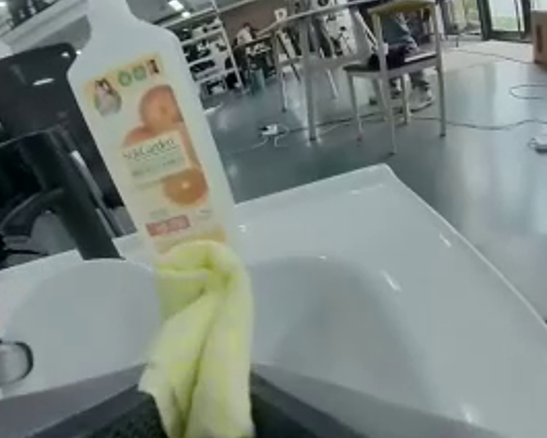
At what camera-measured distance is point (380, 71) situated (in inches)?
52.61

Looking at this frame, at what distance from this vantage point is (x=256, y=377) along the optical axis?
9.3 cm

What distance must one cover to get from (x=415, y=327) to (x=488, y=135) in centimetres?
172.0

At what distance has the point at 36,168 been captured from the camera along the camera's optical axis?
0.813 feet

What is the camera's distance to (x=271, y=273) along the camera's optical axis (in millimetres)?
289

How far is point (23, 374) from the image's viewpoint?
144 mm

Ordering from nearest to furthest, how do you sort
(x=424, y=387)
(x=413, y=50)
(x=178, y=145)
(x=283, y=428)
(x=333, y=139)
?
1. (x=283, y=428)
2. (x=424, y=387)
3. (x=178, y=145)
4. (x=413, y=50)
5. (x=333, y=139)

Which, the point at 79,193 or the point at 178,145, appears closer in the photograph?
the point at 178,145

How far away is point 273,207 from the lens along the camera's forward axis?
1.195ft

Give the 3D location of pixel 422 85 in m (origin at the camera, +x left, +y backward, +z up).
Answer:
(-1.073, -2.061, 0.916)

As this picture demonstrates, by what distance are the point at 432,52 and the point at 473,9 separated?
371.9 centimetres

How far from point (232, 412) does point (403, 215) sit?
264 mm

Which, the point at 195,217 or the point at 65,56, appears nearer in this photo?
the point at 195,217

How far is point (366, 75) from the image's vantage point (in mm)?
1437

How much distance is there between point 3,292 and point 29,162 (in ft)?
0.80

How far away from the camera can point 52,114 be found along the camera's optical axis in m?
0.85

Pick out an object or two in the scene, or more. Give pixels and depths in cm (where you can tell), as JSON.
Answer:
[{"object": "plate", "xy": [91, 300]}, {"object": "cloth", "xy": [201, 356], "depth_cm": 8.9}]

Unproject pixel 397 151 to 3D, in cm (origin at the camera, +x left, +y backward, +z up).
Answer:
(-63.4, -155.6, 33.2)
